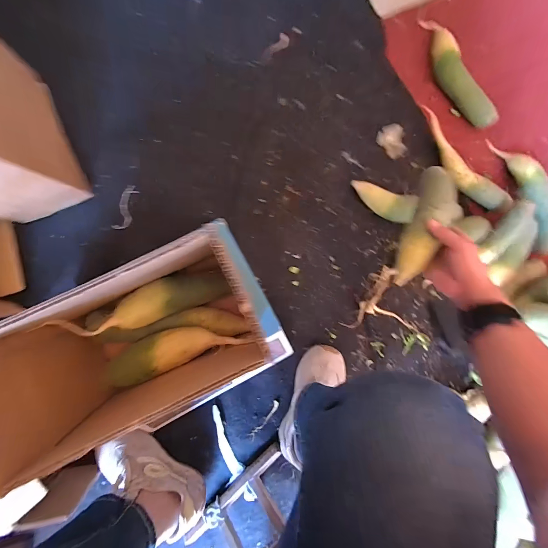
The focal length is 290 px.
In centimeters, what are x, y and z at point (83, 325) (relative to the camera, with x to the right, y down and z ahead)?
(-28.0, 7.6, 42.1)

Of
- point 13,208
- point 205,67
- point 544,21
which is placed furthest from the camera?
point 544,21

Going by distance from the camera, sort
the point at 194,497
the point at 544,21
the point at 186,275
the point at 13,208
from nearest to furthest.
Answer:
1. the point at 186,275
2. the point at 13,208
3. the point at 194,497
4. the point at 544,21

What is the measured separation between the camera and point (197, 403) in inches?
23.01

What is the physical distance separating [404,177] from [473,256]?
1.033 feet

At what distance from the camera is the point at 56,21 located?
651mm

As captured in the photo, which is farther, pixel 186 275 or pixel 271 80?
pixel 271 80

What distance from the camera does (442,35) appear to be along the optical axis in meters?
0.60

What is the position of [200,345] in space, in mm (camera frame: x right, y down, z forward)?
(-103, 101, 402)

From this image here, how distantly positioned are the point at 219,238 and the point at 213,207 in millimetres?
381

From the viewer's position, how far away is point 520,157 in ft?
2.01

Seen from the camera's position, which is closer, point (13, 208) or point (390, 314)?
point (13, 208)

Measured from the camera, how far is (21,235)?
22.62 inches

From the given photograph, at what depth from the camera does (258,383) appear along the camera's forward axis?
24.29 inches

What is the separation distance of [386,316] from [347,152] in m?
0.37

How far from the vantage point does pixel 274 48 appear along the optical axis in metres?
0.62

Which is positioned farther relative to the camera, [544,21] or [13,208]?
[544,21]

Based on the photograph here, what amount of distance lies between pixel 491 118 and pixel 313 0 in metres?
0.47

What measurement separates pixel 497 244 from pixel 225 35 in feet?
2.36

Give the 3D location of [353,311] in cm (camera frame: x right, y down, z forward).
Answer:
(17.4, 8.3, 62.6)

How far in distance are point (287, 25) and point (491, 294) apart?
674 mm

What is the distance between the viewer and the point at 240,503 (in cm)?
60.6

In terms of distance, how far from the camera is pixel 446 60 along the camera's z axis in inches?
23.97
